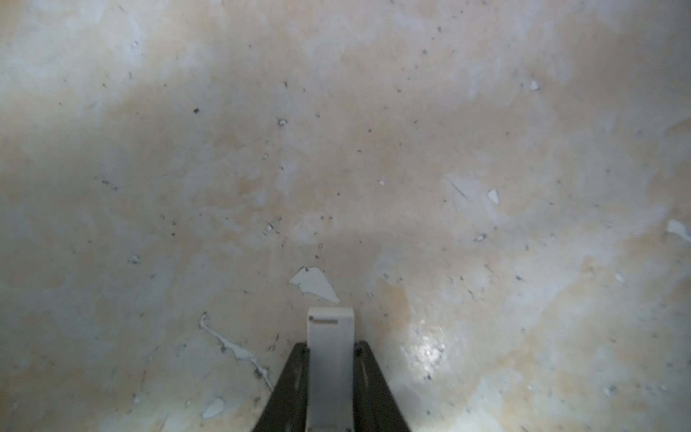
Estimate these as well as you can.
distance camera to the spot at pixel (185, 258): 9.2 centimeters
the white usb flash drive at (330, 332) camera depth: 8.0 centimeters
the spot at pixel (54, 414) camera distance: 9.5 centimeters
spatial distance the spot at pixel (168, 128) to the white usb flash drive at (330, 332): 9.2 centimeters
